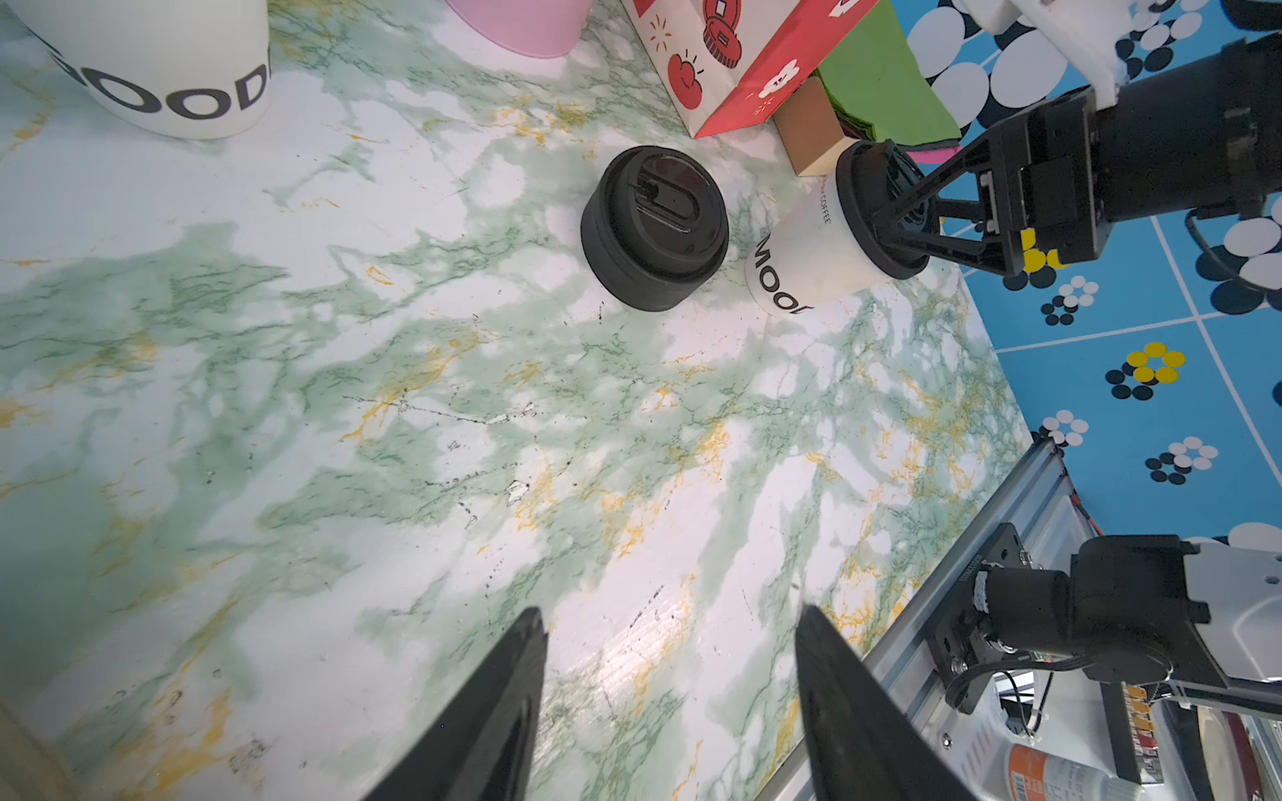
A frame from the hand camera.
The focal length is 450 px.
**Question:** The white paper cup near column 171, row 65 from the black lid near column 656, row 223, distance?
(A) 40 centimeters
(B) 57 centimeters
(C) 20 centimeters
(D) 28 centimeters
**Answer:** C

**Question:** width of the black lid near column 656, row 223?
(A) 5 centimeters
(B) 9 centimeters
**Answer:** B

